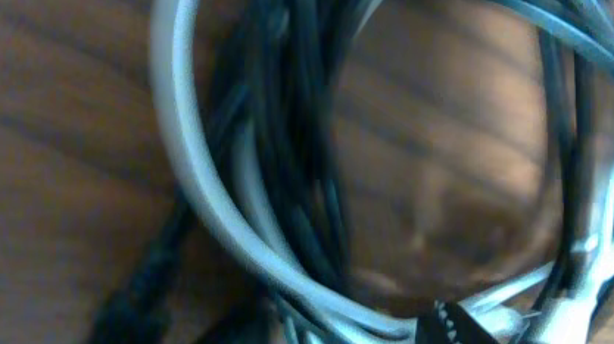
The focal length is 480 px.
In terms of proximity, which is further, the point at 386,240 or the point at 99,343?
the point at 386,240

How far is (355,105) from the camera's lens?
100 mm

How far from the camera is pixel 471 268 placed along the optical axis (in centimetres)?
12.5

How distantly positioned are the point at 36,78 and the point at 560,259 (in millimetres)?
132

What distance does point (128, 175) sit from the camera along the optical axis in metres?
0.085

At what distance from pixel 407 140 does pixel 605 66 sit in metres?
0.065

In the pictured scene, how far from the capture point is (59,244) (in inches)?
3.26

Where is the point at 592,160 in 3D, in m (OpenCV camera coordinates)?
(0.080, -0.003, 0.127)

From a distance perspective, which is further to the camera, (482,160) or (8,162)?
(482,160)

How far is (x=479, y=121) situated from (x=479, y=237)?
1.23 inches

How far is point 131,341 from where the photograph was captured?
0.088m

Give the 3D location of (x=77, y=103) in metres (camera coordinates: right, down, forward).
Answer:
(-0.037, -0.011, 0.079)

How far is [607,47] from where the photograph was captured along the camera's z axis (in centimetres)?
12.2

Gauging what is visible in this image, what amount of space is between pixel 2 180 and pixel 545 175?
125mm

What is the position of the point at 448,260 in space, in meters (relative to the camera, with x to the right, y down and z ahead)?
(0.036, 0.023, 0.121)

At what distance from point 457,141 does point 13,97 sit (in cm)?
8.9

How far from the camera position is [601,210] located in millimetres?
128

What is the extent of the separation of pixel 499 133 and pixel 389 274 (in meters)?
0.046

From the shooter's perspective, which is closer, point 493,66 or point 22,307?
point 22,307

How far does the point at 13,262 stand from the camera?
0.265 feet

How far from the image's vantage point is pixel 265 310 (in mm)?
98
